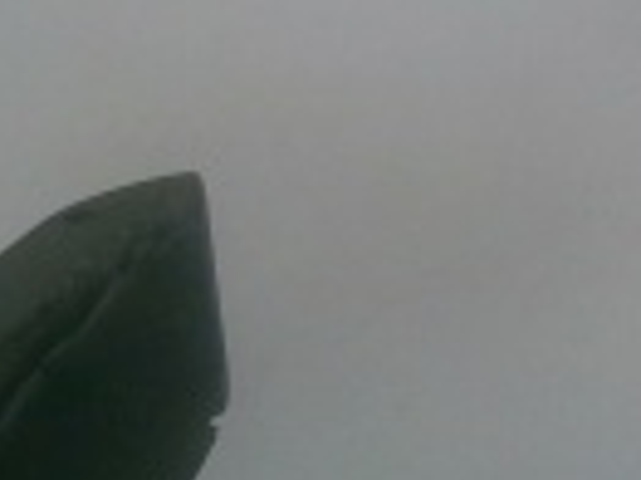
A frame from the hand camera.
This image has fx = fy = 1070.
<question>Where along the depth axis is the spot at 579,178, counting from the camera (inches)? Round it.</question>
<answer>8</answer>
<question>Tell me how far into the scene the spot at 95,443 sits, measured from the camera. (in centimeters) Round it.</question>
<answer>8</answer>
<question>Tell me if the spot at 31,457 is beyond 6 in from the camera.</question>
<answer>no</answer>
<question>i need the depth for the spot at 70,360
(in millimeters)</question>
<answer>74</answer>
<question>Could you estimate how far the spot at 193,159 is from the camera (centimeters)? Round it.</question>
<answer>22</answer>
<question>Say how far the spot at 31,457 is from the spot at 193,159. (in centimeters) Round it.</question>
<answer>16</answer>
